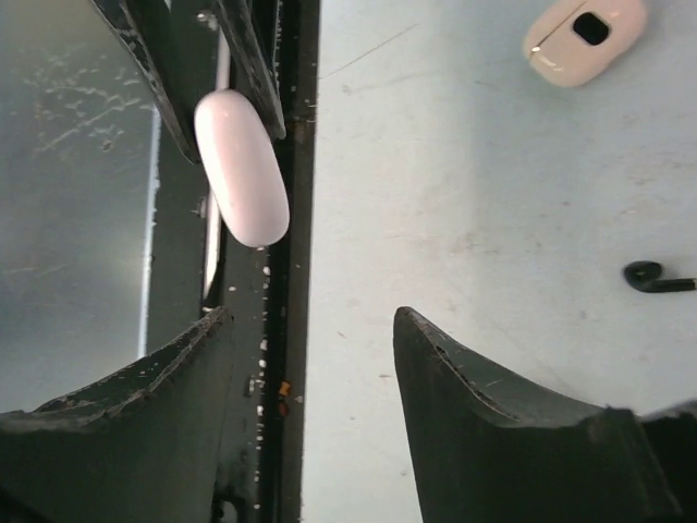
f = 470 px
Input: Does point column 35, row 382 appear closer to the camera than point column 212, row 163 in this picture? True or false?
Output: False
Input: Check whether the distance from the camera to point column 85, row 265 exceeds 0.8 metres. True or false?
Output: False
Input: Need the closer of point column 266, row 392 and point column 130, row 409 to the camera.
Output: point column 130, row 409
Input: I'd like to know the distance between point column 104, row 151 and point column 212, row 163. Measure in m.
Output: 0.349
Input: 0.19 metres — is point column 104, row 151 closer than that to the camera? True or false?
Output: False
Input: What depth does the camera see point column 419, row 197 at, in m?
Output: 0.299
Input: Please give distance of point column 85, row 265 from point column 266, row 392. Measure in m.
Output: 0.228
